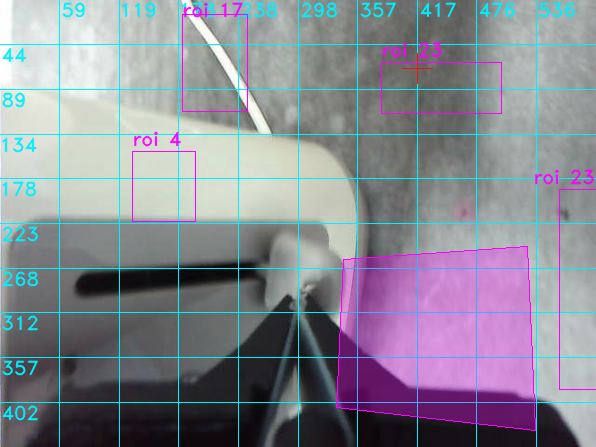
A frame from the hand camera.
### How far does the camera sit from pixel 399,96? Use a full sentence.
From the viewpoint of this photo, pixel 399,96 is 20.1 cm away.

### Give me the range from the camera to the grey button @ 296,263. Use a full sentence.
The grey button @ 296,263 has a depth from the camera of 14.7 cm.

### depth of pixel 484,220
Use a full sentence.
The distance from the camera to pixel 484,220 is 17.4 cm.

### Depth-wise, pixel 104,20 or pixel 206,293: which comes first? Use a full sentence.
Weighing pixel 104,20 against pixel 206,293 for camera distance, the nearer is pixel 206,293.

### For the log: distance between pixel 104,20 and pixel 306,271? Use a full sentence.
Taking depth into account, pixel 104,20 and pixel 306,271 are 47.8 cm apart.

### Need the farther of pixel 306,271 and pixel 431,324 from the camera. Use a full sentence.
Of the pair pixel 306,271 and pixel 431,324, the one farther out is pixel 431,324.

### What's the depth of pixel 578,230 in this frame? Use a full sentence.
The depth at pixel 578,230 is 15.0 cm.

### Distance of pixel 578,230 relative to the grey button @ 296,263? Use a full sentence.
The distance separating the grey button @ 296,263 and pixel 578,230 is roughly 10.1 cm.

